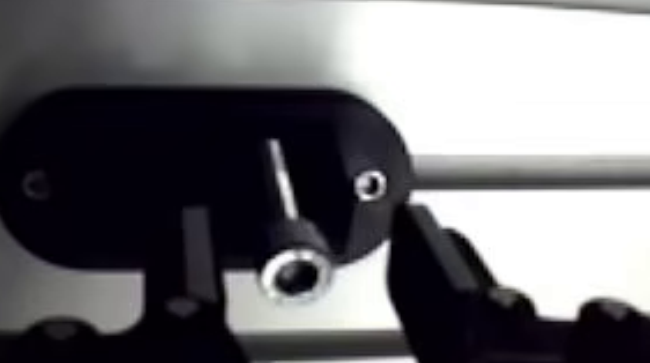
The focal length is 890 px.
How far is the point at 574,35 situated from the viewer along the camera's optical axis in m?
0.233

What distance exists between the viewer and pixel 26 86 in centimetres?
20.9

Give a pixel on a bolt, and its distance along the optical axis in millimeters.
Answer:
(290,241), 178 millimeters

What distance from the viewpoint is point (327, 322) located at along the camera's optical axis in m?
0.243

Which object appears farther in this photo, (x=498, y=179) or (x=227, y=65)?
(x=498, y=179)

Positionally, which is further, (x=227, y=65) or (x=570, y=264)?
(x=570, y=264)

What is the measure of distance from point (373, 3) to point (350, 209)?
0.051 meters

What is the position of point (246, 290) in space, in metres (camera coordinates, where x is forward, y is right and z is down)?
(0.237, -0.021, 0.029)

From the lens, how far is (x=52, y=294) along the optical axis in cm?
22.6

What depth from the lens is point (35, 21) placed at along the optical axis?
205 millimetres

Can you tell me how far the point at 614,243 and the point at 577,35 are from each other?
0.064 metres

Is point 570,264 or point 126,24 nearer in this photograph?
point 126,24

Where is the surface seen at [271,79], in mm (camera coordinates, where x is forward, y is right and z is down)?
(220, -13, -25)

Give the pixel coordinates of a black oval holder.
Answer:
(98, 163)

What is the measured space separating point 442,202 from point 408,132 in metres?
0.023

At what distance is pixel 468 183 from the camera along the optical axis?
9.64 inches

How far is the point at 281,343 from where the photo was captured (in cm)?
24.9

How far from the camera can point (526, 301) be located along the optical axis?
0.146 meters

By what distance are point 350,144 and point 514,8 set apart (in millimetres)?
58
